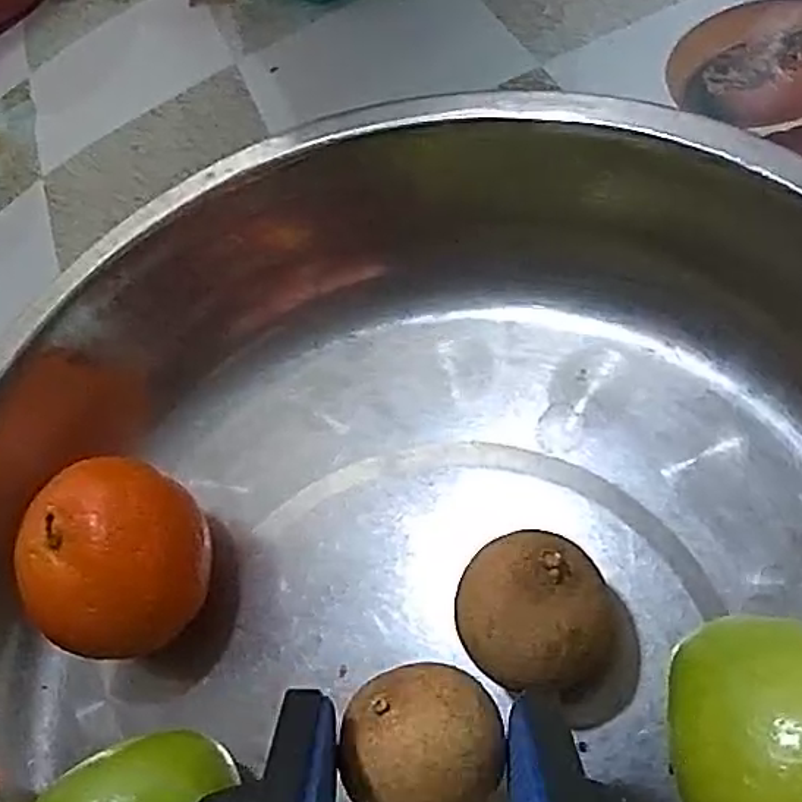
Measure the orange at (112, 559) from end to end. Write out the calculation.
Real size ≈ 3.8 cm
Opposite edges: (112, 456), (112, 657)
Apparent size = 657 - 456 = 201 px
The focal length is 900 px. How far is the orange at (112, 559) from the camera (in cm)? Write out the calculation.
Distance = focal length · real size / apparent size = 900 · 3.8 / 201 = 17.0 cm
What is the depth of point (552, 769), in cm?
10.3
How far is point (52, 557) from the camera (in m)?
0.160
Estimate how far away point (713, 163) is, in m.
0.143
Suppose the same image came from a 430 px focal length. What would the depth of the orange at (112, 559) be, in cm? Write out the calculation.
Distance = focal length · real size / apparent size = 430 · 3.8 / 201 = 8.1 cm
